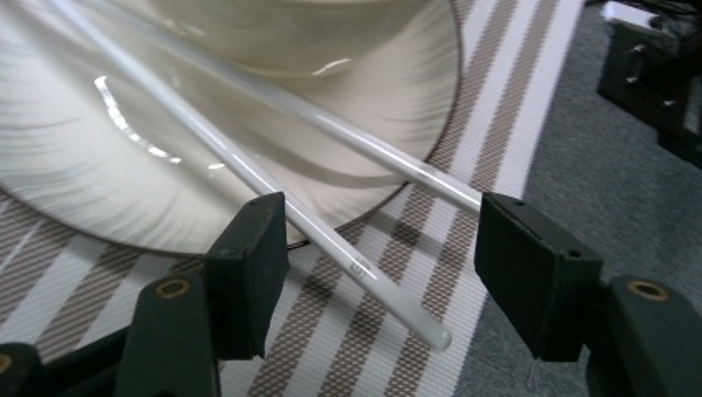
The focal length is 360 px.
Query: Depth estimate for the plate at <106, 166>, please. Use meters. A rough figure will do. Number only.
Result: 0.12
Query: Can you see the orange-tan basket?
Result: no
